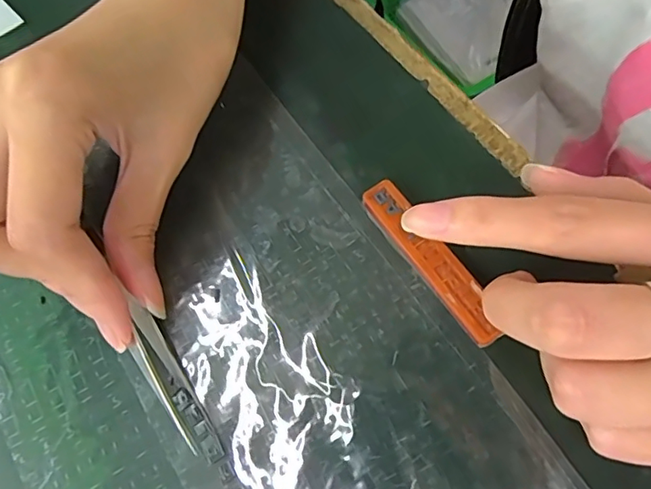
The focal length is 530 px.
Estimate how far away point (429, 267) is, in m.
0.178
